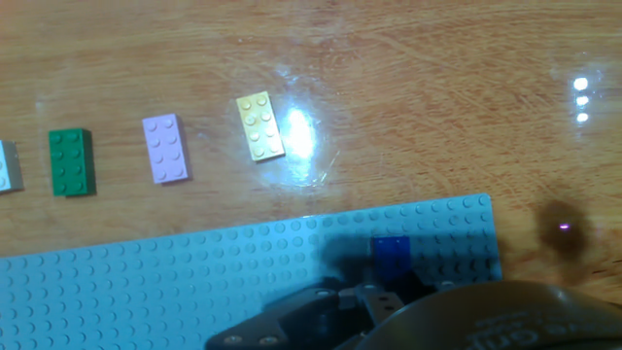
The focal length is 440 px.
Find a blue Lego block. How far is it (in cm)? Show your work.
Pixel: (392, 247)
Edge pixels: (390, 236), (394, 278)
Apparent size = √((394 - 390)² + (278 - 236)²) = 42 px
Actual size ≈ 1.9 cm
Distance = focal length · actual size / apparent size = 440 · 1.9 / 42 = 19.9 cm
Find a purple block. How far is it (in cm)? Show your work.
Pixel: (162, 135)
Edge pixels: (159, 115), (172, 180)
Apparent size = √((172 - 159)² + (180 - 115)²) = 66 px
Actual size ≈ 3.2 cm
Distance = focal length · actual size / apparent size = 440 · 3.2 / 66 = 21.3 cm
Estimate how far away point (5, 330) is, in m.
0.215
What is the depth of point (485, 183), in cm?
22.7
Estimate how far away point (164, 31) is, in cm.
22.6
